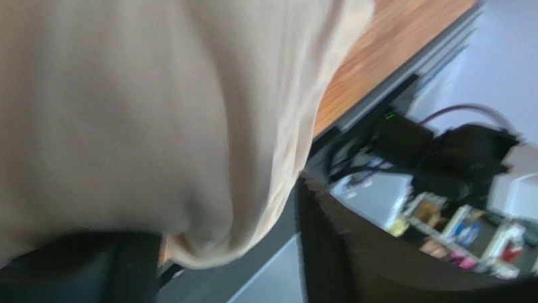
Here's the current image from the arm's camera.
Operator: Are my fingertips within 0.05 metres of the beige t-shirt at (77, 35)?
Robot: no
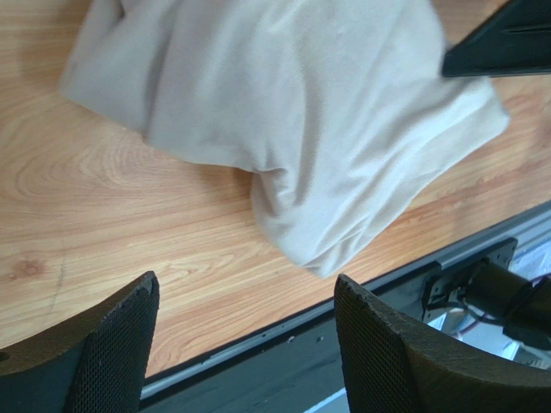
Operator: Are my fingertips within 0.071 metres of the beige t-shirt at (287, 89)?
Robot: no
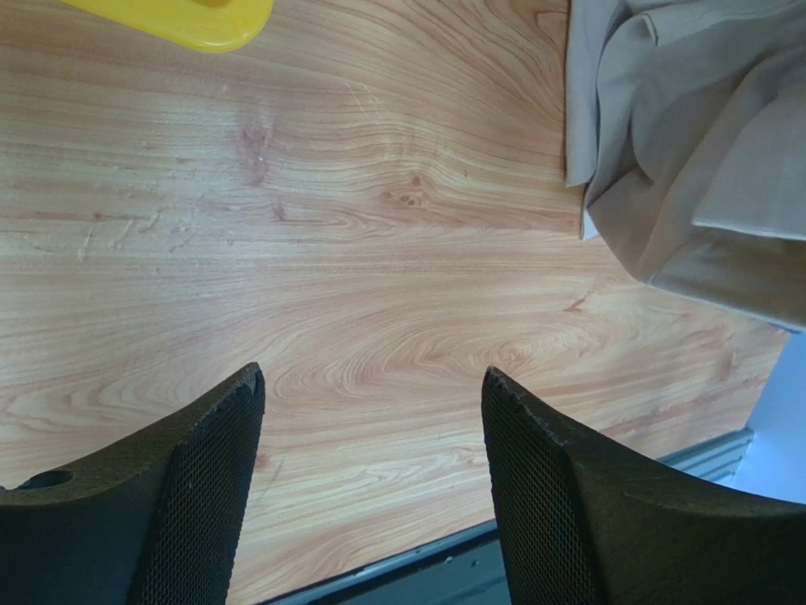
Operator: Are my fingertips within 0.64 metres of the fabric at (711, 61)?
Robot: yes
